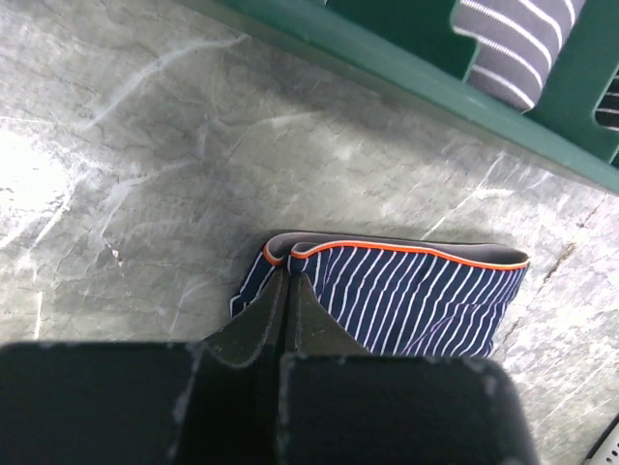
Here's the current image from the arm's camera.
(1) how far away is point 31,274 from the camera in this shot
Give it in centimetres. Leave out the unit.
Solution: 12.7
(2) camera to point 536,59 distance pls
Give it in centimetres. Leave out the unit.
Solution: 9.7
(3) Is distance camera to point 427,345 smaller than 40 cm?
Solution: Yes.
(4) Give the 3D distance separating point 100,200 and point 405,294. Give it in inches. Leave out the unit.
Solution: 5.7
